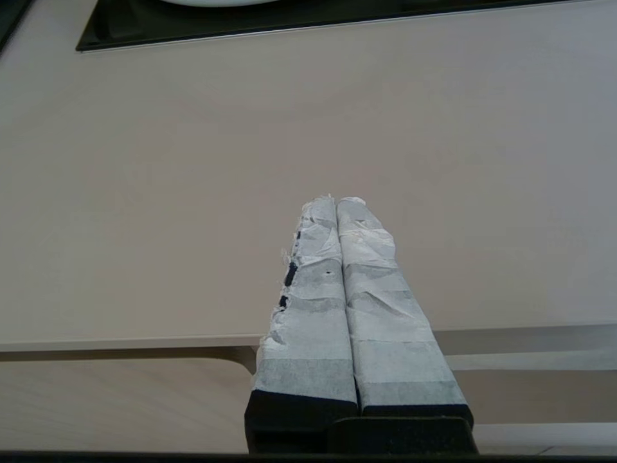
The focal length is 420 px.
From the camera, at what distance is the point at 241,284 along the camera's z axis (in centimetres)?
24.7

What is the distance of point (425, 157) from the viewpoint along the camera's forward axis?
0.944 ft

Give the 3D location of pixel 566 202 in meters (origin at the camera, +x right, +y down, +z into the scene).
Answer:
(0.157, -0.017, 0.256)

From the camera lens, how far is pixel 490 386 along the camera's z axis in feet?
0.728

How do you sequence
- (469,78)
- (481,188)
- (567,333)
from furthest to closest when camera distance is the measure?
(469,78), (481,188), (567,333)

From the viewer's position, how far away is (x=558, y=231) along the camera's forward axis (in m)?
0.246

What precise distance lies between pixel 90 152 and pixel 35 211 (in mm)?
61

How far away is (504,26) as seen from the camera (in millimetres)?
356

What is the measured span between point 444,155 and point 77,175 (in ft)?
0.880

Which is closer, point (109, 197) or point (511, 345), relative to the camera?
point (511, 345)

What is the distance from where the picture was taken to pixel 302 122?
1.043 ft

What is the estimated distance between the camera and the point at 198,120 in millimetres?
330

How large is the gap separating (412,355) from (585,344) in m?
0.183

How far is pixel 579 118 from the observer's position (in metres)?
0.293

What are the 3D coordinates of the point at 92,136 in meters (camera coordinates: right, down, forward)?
(-0.175, -0.077, 0.334)

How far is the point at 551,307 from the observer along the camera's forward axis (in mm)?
222

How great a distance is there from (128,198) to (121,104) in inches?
4.24

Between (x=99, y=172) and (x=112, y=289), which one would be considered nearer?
(x=112, y=289)

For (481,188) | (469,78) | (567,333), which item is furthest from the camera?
(469,78)

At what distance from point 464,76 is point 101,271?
0.981ft

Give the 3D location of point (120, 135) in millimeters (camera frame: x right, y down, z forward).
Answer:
(-151, -77, 331)

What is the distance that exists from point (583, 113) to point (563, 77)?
3.9 cm

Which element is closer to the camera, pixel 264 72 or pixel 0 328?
pixel 0 328
